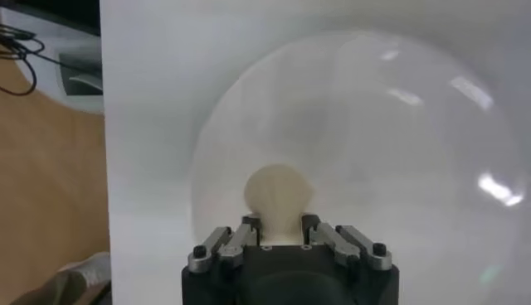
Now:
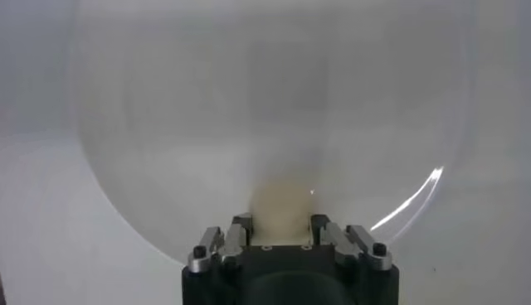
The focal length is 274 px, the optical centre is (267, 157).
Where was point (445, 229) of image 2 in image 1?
out of view
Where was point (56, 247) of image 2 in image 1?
[155, 294]
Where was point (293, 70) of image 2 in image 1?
[363, 183]
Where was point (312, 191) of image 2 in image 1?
hidden
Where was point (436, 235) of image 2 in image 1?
out of view
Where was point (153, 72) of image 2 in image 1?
[250, 173]
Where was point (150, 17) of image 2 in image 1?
[254, 133]
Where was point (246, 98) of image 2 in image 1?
[321, 200]
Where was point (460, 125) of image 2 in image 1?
[507, 244]
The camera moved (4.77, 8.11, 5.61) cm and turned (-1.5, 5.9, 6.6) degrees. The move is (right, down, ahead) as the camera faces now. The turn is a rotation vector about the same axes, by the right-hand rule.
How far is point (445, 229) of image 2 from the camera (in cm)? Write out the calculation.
Same point in image 1: out of view, so can't triangulate
Estimated depth ≈ 26.0 cm
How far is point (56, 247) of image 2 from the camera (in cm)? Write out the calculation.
Same point in image 1: (155, 294)
Lens distortion: small
Corrected for the turn = (155, 294) rotated by (1.5, -5.9, -6.6) degrees = (139, 305)
Disparity in x = 139 - 56 = 83 px
Pixels from centre = 139 - 267 = -128 px
Depth = (focal length · move right - pixels from centre · move ahead) / disparity = (274 · 4.77 - (-128) · 5.61) / 83 = (1306.98 - (-718.08)) / 83 = 2025.06 / 83 = 24.4 cm
